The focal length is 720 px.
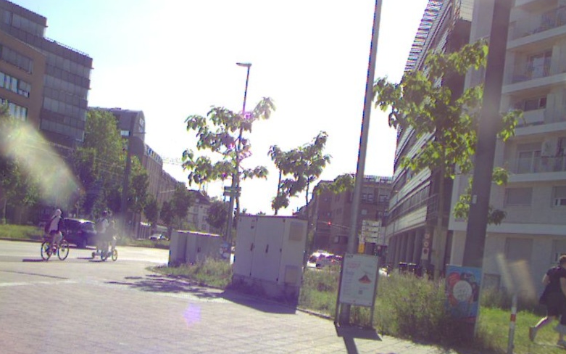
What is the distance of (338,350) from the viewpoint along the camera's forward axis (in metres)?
9.69

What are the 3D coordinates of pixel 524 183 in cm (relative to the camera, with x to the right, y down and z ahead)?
(1458, 53, 4604)

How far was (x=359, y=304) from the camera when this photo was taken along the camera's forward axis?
1304cm

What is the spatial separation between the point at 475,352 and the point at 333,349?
273cm

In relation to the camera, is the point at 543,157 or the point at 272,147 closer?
the point at 272,147

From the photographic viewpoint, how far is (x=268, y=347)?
9.16m

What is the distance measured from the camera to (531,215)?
4513cm

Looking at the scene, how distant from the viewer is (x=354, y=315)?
43.7ft

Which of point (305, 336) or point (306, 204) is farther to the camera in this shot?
point (306, 204)

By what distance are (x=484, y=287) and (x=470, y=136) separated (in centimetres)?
402

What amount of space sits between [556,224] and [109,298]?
35.8 meters

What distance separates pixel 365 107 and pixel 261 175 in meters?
10.2

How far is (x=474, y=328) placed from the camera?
1213 centimetres

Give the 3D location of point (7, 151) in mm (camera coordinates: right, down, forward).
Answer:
(-14055, -1285, 35326)

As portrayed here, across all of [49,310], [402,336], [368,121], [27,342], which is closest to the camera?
[27,342]

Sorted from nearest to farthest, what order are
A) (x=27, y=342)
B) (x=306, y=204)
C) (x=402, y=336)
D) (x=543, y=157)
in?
1. (x=27, y=342)
2. (x=402, y=336)
3. (x=306, y=204)
4. (x=543, y=157)

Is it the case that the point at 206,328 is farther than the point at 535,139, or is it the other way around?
the point at 535,139

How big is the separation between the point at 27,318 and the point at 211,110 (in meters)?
15.4

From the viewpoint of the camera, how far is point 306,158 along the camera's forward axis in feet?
107

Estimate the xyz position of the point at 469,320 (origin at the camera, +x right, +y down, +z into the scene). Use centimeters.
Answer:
(303, 228, 1207)

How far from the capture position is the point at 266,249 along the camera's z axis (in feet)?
56.3

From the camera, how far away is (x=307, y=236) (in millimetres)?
16793

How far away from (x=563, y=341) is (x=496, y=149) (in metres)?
4.46
